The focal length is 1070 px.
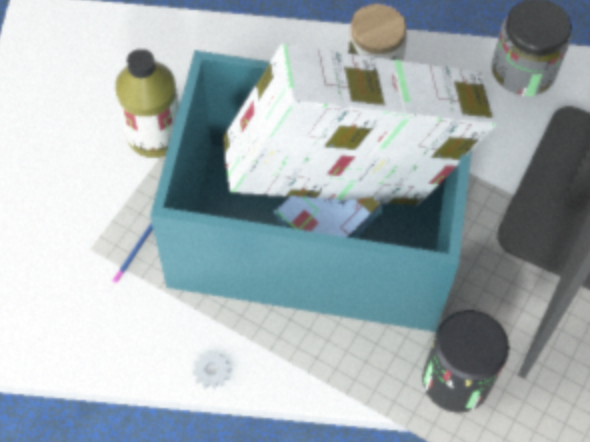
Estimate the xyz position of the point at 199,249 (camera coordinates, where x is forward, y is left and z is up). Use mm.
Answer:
(1087, 97, -28)

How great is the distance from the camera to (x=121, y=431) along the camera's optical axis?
1.947 meters

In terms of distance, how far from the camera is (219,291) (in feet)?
3.845

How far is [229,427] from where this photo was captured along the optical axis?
195.2 centimetres

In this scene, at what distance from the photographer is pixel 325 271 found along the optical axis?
108.1cm

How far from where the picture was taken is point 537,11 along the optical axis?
1.260 metres

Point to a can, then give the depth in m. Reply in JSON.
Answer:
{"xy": [465, 361], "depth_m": 1.037}

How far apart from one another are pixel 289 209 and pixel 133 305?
0.208 metres

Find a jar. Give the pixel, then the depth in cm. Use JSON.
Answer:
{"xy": [531, 47], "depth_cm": 123.6}

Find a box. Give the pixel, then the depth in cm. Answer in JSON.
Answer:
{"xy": [355, 127], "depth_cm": 99.9}

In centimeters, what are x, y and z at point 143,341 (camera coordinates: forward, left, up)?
(116.2, 16.4, -13.0)

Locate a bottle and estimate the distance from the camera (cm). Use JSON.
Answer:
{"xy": [147, 103], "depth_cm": 117.5}

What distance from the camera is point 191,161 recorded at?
3.798 feet

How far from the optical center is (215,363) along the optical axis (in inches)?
44.96

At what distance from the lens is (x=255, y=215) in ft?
4.039
